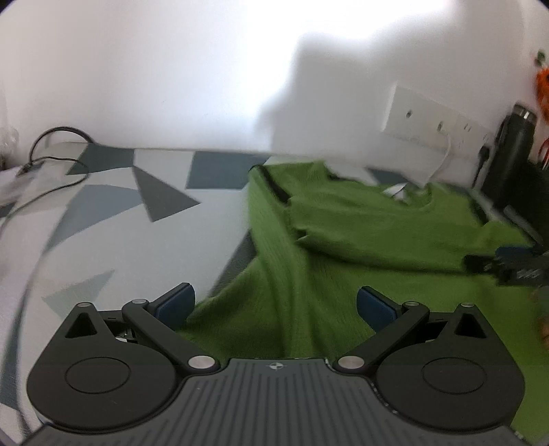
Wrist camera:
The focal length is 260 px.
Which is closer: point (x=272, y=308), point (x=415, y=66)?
point (x=272, y=308)
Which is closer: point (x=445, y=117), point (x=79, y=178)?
point (x=79, y=178)
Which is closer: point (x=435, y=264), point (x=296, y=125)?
point (x=435, y=264)
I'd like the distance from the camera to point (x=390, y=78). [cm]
33.1 centimeters
